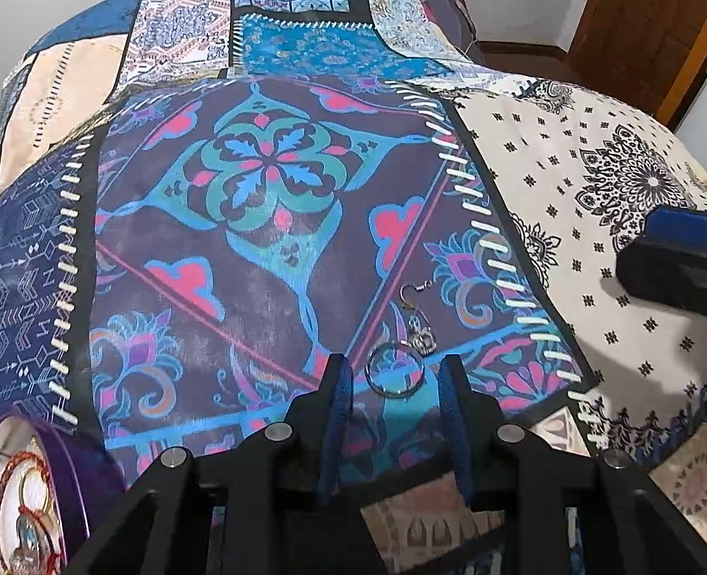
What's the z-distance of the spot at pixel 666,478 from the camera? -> approx. 3.5 inches
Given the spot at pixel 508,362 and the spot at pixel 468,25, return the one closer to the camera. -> the spot at pixel 508,362
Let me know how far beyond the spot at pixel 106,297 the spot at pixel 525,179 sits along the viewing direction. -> approx. 1.7 inches
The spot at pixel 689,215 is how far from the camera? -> approx. 3.3 inches
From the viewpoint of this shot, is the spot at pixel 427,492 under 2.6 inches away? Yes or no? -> no
